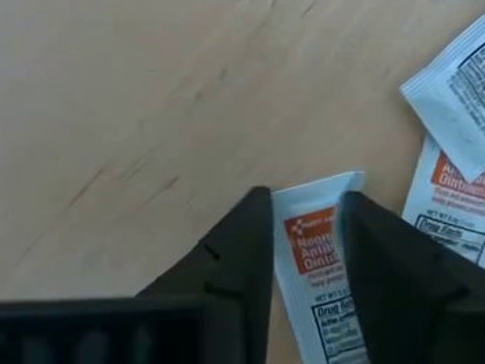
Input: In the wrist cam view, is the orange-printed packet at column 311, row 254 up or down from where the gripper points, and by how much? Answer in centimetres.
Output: 1.2 cm down.
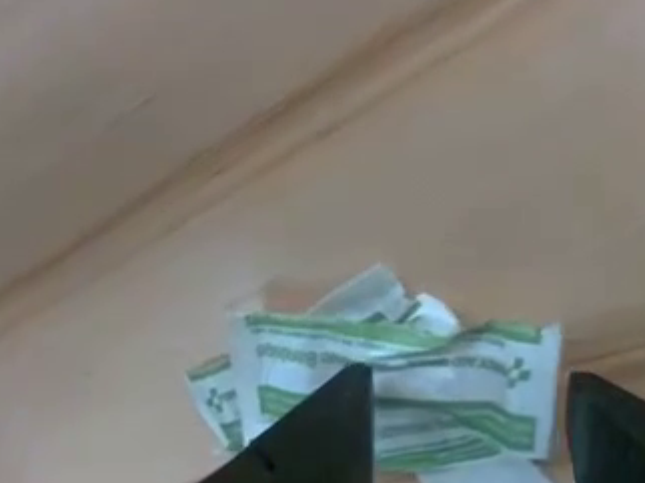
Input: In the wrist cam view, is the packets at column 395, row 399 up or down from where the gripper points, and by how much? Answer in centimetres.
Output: 0.6 cm down.
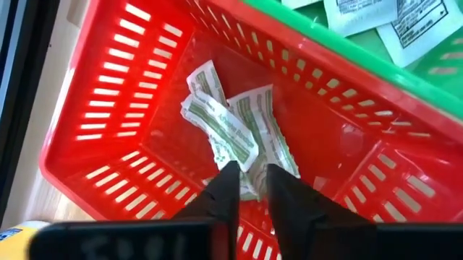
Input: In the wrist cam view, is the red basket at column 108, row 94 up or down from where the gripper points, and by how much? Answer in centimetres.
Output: 3.2 cm up.
